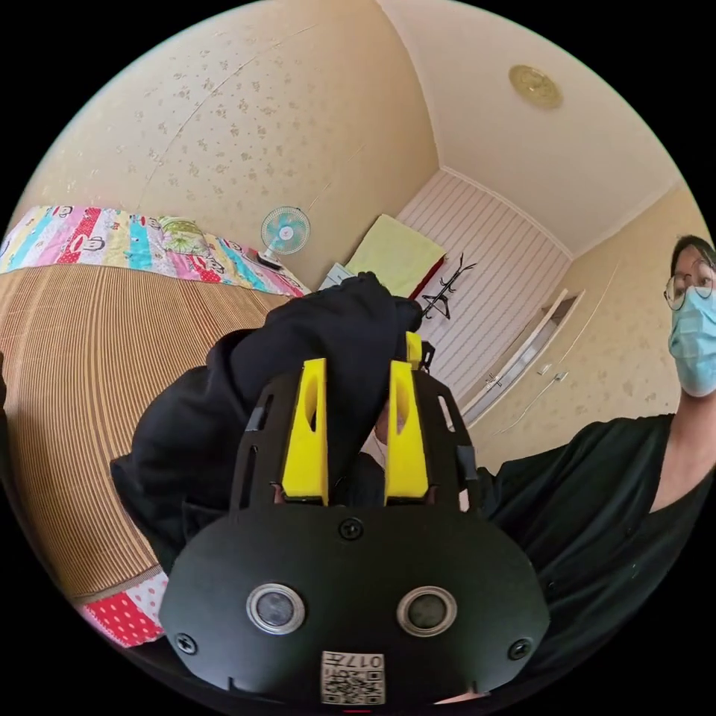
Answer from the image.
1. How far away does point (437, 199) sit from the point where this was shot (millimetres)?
2509
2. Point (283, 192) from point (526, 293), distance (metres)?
3.259
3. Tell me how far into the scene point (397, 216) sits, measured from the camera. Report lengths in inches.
108.9
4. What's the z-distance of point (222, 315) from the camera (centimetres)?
78.6
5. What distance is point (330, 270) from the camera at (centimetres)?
281.4
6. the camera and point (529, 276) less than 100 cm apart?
no
